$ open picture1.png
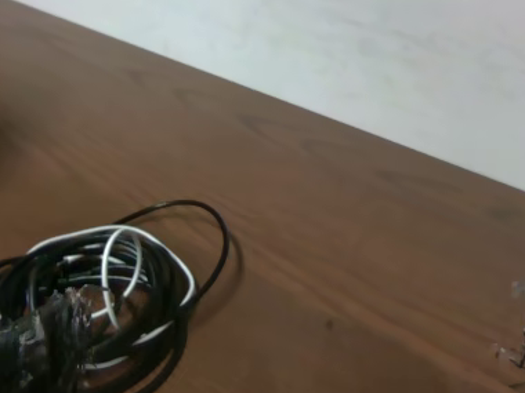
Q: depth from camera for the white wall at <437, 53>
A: 53.7cm.
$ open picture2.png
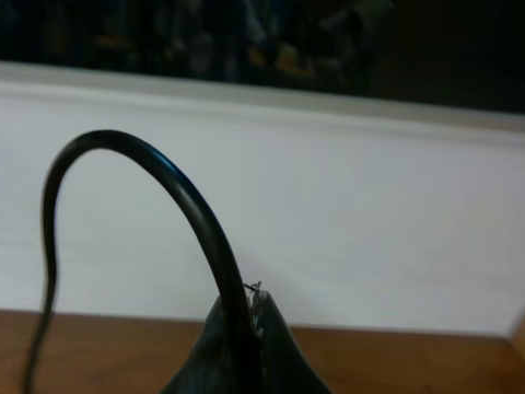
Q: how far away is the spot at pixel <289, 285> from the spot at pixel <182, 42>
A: 42.1cm.
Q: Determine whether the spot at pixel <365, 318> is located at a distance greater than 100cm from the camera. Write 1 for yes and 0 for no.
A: 0
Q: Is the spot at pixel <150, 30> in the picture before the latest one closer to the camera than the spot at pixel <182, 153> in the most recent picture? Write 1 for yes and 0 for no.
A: 0
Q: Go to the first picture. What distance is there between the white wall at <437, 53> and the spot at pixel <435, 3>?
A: 5.9cm.
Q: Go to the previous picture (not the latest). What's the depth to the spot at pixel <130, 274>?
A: 32.3cm.
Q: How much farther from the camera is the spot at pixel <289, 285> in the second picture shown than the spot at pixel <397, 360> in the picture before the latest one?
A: 25.7cm.
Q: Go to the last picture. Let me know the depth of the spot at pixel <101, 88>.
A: 40.3cm.
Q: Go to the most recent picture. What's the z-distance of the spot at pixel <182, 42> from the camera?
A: 55.5cm.
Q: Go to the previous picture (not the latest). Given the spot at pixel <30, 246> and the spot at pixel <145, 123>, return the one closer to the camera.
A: The spot at pixel <30, 246>.
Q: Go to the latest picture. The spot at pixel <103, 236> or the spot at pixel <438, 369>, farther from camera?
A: The spot at pixel <438, 369>.
